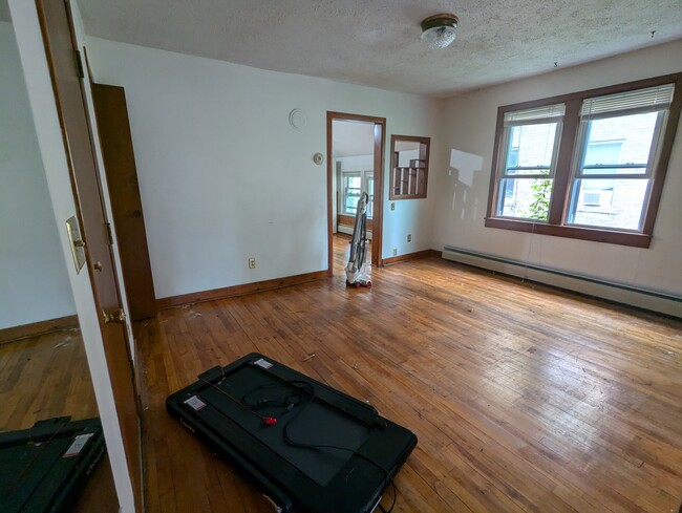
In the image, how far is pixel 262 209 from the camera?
3.60m

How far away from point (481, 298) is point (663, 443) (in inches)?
79.6

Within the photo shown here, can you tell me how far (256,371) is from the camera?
2.00 metres

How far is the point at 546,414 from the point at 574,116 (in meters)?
3.37

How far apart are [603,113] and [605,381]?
2851 millimetres

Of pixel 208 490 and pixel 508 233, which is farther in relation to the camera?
pixel 508 233

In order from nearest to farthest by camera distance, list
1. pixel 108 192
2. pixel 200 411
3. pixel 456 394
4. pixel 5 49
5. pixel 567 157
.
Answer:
pixel 5 49 → pixel 200 411 → pixel 456 394 → pixel 108 192 → pixel 567 157

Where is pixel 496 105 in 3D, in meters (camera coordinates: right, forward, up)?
(2.15, 4.23, 2.09)

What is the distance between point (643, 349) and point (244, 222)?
3.89 metres

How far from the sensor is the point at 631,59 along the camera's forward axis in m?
3.06

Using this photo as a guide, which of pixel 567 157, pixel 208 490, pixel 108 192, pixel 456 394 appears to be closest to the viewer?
pixel 208 490

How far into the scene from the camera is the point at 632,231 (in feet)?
10.8

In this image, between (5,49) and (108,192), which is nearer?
(5,49)

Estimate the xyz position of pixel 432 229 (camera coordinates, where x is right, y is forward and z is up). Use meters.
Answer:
(1.62, 5.42, 0.48)

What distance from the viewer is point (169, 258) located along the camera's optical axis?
3146 mm

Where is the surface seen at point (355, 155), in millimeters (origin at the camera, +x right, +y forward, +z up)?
(321, 6949, 2284)

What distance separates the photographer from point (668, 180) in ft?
9.76

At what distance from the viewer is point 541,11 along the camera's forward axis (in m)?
2.25

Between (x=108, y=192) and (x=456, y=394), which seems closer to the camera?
(x=456, y=394)

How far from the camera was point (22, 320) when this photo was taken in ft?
2.53

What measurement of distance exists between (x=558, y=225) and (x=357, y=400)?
3525 mm

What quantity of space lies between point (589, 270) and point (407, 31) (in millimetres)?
3273

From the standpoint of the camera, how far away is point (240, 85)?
3238 mm
